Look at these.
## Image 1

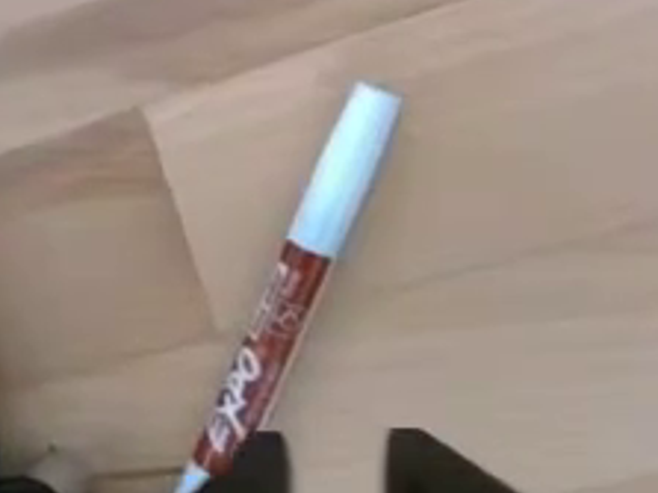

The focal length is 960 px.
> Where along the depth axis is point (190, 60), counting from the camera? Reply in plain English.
17.4 centimeters from the camera.
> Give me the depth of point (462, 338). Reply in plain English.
I'd say 18.2 centimeters.
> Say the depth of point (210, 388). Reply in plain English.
Close to 18.8 centimeters.
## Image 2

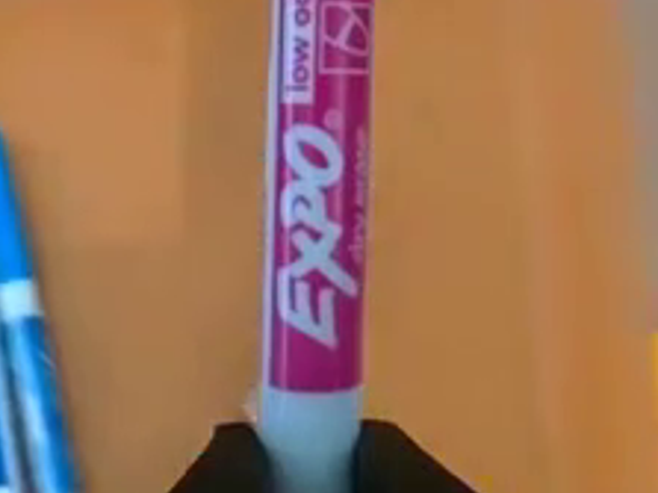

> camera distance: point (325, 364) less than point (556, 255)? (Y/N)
Y
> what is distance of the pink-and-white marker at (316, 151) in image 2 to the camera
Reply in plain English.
Close to 9.3 centimeters.
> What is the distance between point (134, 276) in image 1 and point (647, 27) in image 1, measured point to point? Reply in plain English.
The distance is about 10.1 centimeters.
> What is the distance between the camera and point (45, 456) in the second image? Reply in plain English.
Maybe 23.6 centimeters.
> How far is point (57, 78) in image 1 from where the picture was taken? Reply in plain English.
Roughly 17.7 centimeters from the viewpoint.
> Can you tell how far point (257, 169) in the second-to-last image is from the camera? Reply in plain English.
That's 17.8 centimeters.
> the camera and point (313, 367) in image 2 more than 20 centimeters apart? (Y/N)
N
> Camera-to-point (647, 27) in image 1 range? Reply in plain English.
Around 16.8 centimeters.
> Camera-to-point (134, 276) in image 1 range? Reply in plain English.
It's about 18.4 centimeters away.
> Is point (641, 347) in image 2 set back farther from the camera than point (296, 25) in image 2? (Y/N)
Y
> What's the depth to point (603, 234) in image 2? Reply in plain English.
The depth is 25.4 centimeters.
